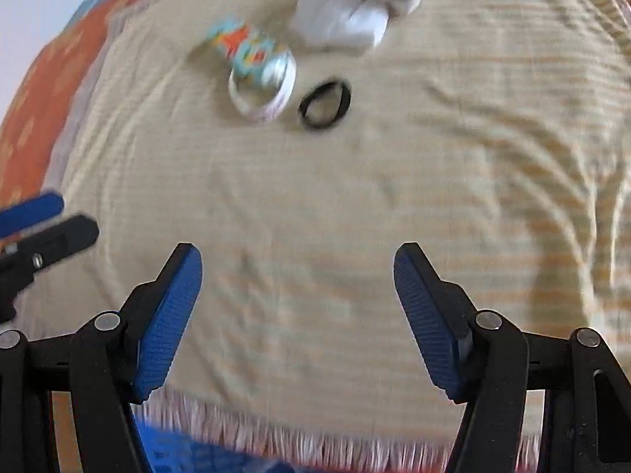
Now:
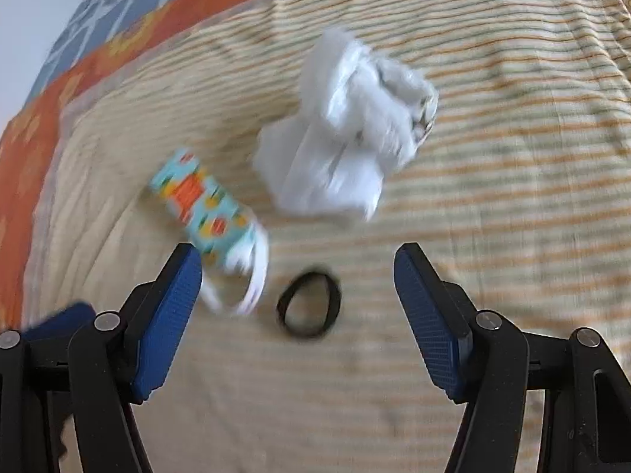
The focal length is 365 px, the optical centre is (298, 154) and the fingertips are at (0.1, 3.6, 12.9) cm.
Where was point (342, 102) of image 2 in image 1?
out of view
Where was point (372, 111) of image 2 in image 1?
out of view
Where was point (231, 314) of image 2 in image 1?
[259, 114]
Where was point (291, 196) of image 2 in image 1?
[318, 31]
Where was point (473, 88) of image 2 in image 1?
out of view
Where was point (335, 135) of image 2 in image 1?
out of view
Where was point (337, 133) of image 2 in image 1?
out of view
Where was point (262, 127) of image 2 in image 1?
out of view
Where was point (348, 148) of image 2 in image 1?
[363, 3]
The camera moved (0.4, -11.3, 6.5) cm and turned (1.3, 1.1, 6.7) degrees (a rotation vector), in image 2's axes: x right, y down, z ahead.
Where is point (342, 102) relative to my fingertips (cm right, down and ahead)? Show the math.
Match in image 1: out of view, so can't triangulate
Depth ≈ 18.1 cm
Right of the camera = (x - centre x) * depth / focal length = (342 - 298) * 18.1 / 365 = 2.2 cm
Down from the camera = (y - centre y) * depth / focal length = (102 - 154) * 18.1 / 365 = -2.6 cm
Offset = (right, down, depth) - fingertips = (2.2, -2.6, 18.1) - (0.1, 3.6, 12.9) = (2.1, -6.2, 5.2) cm
Would closing now pinch that exact spot? no
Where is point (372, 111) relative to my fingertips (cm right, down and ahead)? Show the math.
Match in image 1: out of view, so can't triangulate
Depth ≈ 17.0 cm
Right of the camera = (x - centre x) * depth / focal length = (372 - 298) * 17.0 / 365 = 3.4 cm
Down from the camera = (y - centre y) * depth / focal length = (111 - 154) * 17.0 / 365 = -2.0 cm
Offset = (right, down, depth) - fingertips = (3.4, -2.0, 17.0) - (0.1, 3.6, 12.9) = (3.3, -5.6, 4.1) cm
Would closing now pinch that exact spot? no
